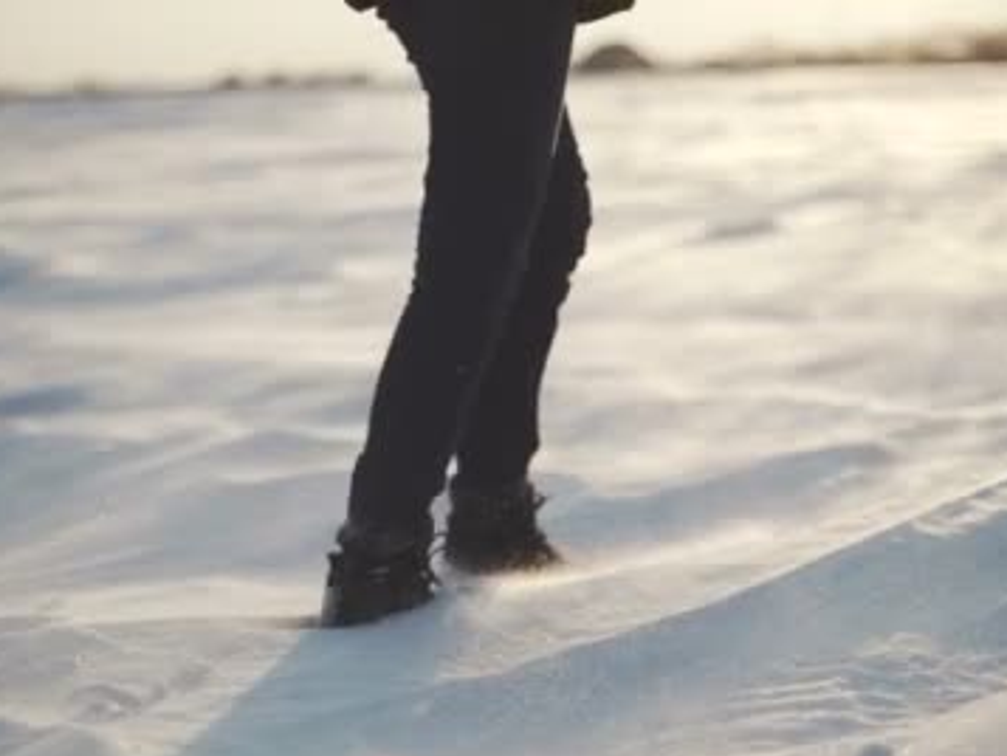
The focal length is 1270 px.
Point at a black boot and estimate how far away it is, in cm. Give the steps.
Location: (376, 574)
Opposite edges: (322, 610), (432, 537)
Span in the image = sqrt((432 - 322)**2 + (610 - 537)**2) = 132 px
Actual span ~ 18.0 cm
Depth = focal length * actual span / span in the image = 1270 * 18.0 / 132 = 173.2 cm
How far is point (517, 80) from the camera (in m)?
1.645
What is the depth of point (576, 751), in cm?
140.9
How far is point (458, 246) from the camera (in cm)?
167.2
